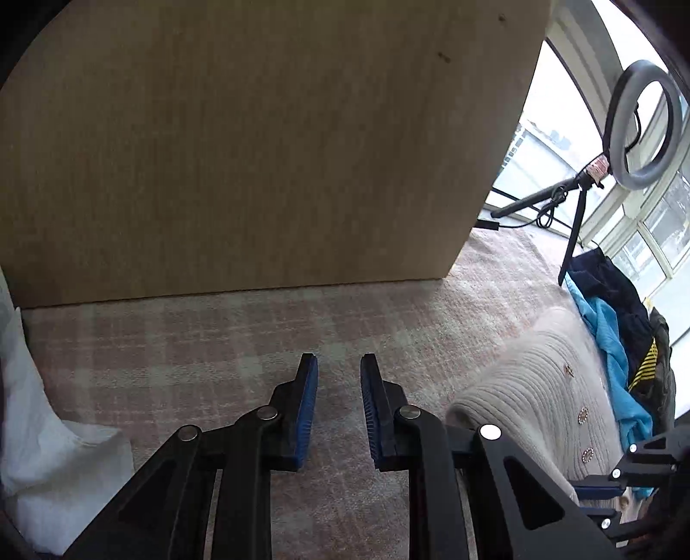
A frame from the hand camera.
Of the two, point [316, 155] and point [321, 243], the one nearest the camera is point [316, 155].
Point [202, 182] sits 10 centimeters from the camera.
Relative to the camera, point [413, 306] is deeper than point [521, 390] by 9 centimeters.
Point [326, 116] appears at a camera distance of 10 centimeters.
The segment joining point [316, 155] and point [202, 182] has a length of 5 centimeters.
Point [326, 116] and point [521, 390] sit about 16 centimeters from each other.
The camera is separated from point [252, 256] by 14 centimeters.
